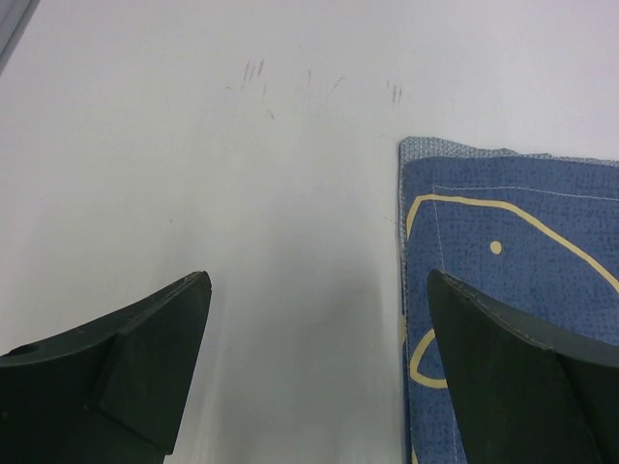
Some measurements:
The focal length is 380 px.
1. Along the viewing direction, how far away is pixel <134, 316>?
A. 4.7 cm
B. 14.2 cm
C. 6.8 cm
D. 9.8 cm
D
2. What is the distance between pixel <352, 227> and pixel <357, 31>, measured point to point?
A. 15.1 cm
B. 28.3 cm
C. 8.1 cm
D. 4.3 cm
A
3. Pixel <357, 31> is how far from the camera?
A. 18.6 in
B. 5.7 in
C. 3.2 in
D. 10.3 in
D
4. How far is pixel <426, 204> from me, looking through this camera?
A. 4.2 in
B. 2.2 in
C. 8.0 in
C
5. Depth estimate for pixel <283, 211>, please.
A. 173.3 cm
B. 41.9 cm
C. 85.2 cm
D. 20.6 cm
D
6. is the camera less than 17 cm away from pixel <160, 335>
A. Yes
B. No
A
